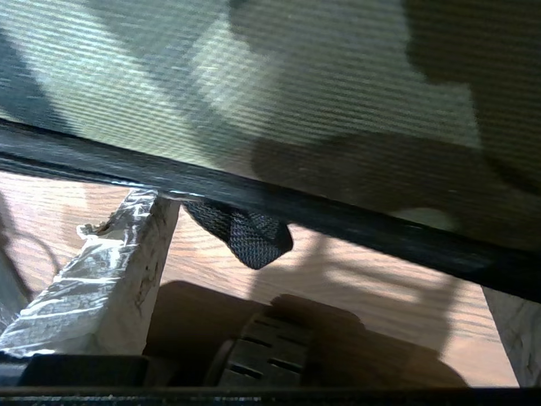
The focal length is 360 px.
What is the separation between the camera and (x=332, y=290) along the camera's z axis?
0.315 m

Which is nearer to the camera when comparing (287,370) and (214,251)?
(287,370)

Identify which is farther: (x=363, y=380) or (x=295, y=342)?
(x=363, y=380)

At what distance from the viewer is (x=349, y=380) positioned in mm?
365

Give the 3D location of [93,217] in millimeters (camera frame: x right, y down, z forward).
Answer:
(-174, 14, 366)

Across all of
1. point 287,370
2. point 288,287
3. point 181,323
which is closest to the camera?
point 287,370

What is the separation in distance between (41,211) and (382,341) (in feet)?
1.186

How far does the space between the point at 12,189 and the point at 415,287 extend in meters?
0.399

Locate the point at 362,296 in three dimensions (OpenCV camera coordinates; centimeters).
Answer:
(7.9, 8.0, 30.8)

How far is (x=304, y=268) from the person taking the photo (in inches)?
12.30

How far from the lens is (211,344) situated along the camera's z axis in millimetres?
408

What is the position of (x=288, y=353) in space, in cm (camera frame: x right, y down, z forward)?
(1.4, 11.6, 28.0)

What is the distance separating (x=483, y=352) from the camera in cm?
29.8

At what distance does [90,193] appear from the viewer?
0.350 m

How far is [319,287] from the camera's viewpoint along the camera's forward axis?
0.318 meters

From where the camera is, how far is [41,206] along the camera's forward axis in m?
0.379

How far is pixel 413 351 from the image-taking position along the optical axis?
0.321 m

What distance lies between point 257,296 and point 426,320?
0.499 ft

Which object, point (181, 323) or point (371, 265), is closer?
point (371, 265)

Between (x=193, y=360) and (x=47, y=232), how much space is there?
0.687 ft

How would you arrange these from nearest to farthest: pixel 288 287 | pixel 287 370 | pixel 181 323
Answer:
pixel 287 370 < pixel 288 287 < pixel 181 323

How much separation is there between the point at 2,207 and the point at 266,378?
0.335m

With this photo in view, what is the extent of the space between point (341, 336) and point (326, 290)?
5.6cm
